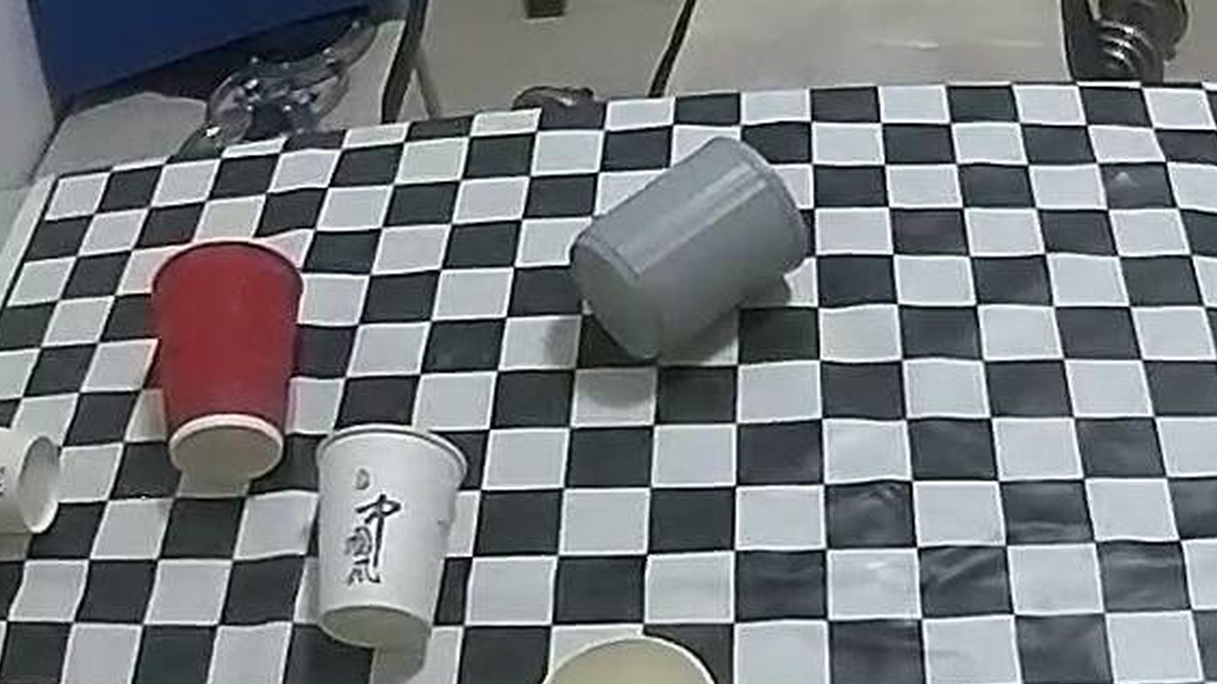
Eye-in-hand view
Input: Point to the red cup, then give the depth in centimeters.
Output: (227,359), 63.1cm
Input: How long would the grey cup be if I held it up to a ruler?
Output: around 12.3cm
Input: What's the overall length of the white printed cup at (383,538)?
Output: Somewhere around 10.4cm.
